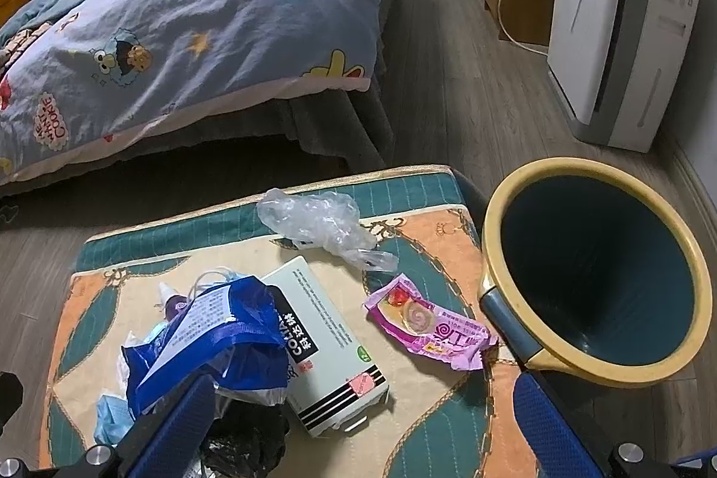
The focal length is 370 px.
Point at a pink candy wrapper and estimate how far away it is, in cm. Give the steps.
Position in the image: (430, 331)
Opposite edges: (412, 352), (440, 307)
Size in the image = sqrt((440 - 412)^2 + (352 - 307)^2) = 53 px
Actual size ≈ 4.3 cm
Distance from the camera = focal length * actual size / size in the image = 370 * 4.3 / 53 = 30.0 cm
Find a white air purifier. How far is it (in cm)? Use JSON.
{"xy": [601, 9], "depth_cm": 50.0}
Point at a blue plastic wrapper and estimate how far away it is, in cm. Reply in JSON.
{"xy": [226, 331], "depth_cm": 20.5}
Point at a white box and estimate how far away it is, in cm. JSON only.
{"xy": [333, 377], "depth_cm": 27.0}
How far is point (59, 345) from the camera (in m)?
0.342
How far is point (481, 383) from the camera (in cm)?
27.5
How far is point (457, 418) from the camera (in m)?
0.264
